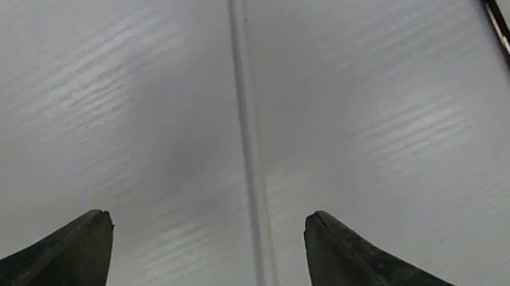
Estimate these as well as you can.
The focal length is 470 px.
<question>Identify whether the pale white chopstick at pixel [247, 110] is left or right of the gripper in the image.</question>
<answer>right</answer>
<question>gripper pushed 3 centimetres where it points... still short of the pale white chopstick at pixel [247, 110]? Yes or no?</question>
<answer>yes</answer>
